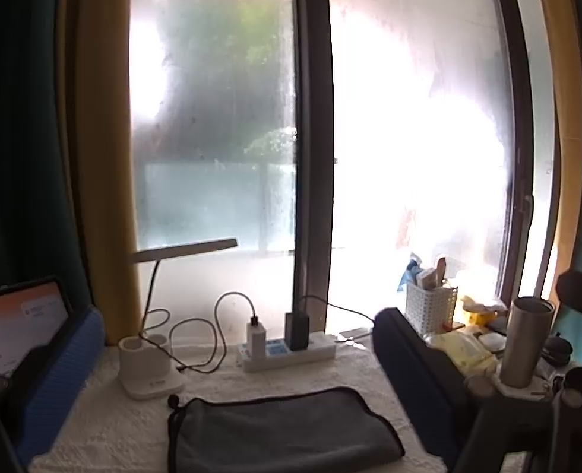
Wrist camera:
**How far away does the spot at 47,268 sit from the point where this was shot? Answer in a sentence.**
In this image, the depth of the spot at 47,268 is roughly 54.0 centimetres.

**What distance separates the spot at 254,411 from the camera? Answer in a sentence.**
The range from the camera to the spot at 254,411 is 51.0 centimetres.

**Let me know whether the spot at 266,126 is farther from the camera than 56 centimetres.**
Yes

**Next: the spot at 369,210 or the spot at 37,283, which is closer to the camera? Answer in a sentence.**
Depth-wise, of the spot at 369,210 and the spot at 37,283, the nearer is the spot at 37,283.

